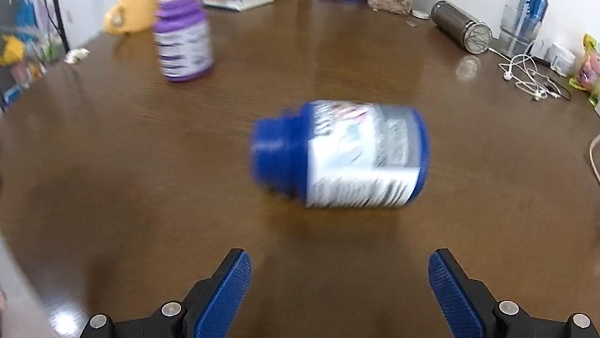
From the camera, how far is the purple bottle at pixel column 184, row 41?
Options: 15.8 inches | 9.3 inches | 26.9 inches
9.3 inches
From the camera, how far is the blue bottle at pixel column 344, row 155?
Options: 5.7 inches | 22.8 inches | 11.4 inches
5.7 inches
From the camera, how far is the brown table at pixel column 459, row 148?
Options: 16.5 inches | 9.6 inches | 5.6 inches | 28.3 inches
9.6 inches
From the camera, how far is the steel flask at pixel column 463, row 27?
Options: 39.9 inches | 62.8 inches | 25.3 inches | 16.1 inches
16.1 inches
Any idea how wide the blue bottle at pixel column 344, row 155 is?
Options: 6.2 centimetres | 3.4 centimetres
6.2 centimetres
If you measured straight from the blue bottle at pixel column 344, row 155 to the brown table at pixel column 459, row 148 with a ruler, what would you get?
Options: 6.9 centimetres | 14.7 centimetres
14.7 centimetres
